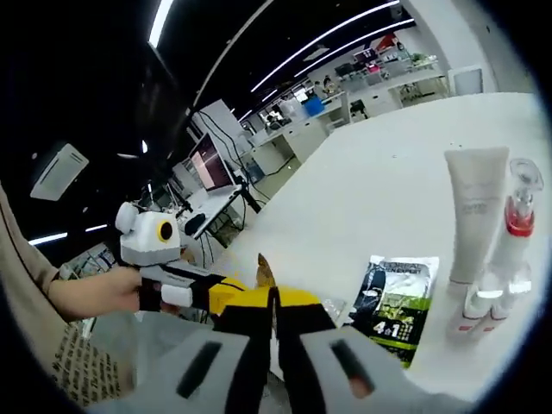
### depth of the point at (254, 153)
Close to 3.825m.

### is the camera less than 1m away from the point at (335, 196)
yes

